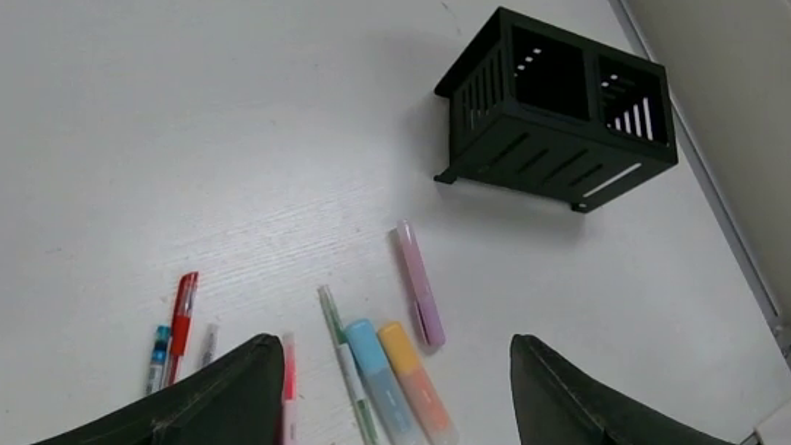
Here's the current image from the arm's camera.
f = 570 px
Quick one, camera's view: which side of the red pen at (190, 280) is closer to the gripper, left or right?
right
Suppose another picture is butted against this photo's left edge. Is the red pen at (190, 280) nearer that shared border than the opposite edge?
yes
